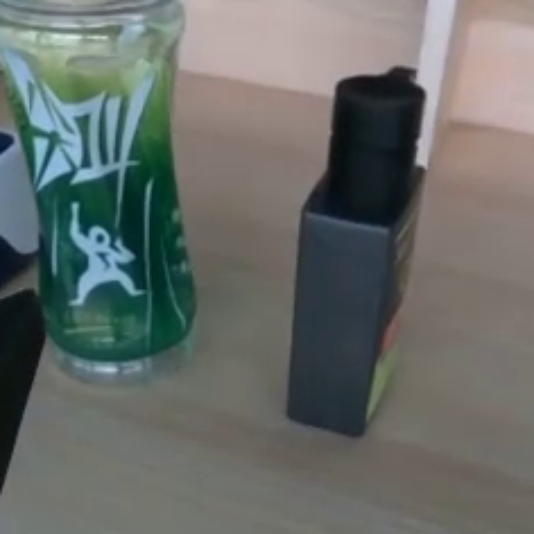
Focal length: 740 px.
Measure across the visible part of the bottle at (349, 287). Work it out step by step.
True size ≈ 14.3 cm
Opposite edges: (328, 429), (381, 76)
Apparent size = sqrt((381 - 328)^2 + (429 - 76)^2) = 357 px
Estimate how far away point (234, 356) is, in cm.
35.2
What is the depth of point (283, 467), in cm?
30.6
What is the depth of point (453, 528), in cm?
28.7
